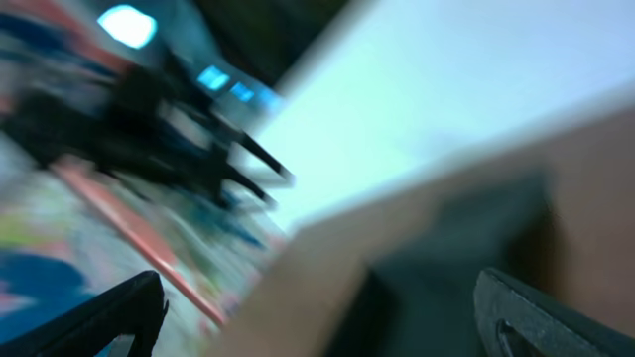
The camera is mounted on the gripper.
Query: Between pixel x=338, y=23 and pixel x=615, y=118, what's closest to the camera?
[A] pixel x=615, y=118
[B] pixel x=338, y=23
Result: [A] pixel x=615, y=118
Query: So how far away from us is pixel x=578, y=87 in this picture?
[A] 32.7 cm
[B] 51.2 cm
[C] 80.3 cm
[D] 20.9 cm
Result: [B] 51.2 cm
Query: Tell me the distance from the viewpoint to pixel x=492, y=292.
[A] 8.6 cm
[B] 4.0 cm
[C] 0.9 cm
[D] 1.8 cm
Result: [A] 8.6 cm
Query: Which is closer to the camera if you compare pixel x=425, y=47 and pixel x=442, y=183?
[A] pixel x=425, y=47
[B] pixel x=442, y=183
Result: [A] pixel x=425, y=47
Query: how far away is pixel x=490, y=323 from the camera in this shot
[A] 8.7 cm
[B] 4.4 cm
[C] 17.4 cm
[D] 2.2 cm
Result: [A] 8.7 cm
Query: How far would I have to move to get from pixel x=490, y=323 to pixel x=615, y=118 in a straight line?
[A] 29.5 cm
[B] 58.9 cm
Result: [B] 58.9 cm
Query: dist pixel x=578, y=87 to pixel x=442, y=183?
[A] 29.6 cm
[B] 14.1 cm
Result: [A] 29.6 cm
